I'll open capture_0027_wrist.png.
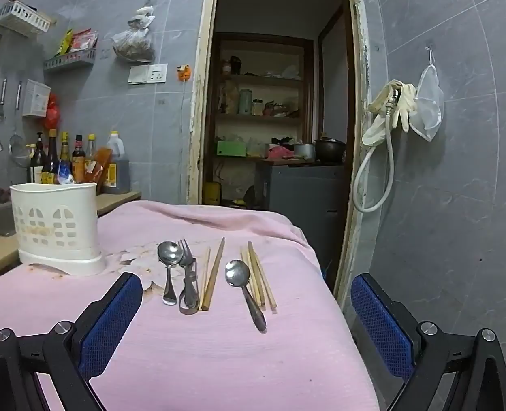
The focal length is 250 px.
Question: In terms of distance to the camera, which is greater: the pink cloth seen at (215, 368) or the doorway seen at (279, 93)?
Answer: the doorway

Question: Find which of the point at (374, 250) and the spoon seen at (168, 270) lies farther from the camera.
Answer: the point at (374, 250)

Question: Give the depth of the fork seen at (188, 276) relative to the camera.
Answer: ~13.3 in

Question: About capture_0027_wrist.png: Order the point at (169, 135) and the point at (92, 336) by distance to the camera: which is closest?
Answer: the point at (92, 336)

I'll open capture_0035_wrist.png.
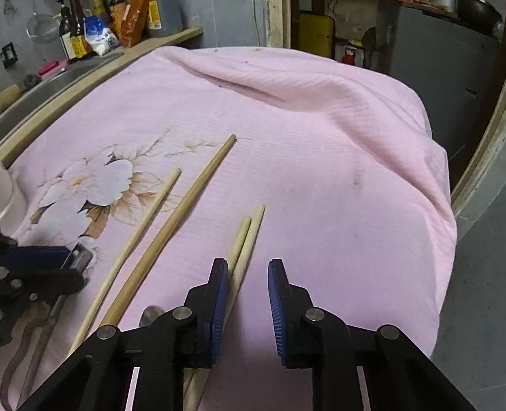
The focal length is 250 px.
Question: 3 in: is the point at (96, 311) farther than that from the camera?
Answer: yes

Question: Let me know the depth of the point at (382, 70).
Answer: ~35.1 in

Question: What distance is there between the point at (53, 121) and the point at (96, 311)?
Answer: ~15.2 in

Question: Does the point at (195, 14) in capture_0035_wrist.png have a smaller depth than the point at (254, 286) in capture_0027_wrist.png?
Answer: no

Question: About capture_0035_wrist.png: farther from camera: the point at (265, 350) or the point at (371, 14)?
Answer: the point at (371, 14)

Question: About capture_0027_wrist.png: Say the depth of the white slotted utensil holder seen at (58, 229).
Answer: ~10.7 in

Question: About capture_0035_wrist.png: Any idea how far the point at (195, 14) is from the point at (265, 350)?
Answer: ~31.7 in

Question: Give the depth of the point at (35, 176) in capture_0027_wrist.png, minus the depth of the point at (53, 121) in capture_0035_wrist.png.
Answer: 15.6 in

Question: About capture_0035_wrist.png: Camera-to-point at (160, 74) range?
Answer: ~12.2 in

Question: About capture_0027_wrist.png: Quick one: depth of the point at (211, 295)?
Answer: ~11.5 in

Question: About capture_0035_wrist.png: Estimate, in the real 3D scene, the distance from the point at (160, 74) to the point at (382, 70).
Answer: ~40.1 in

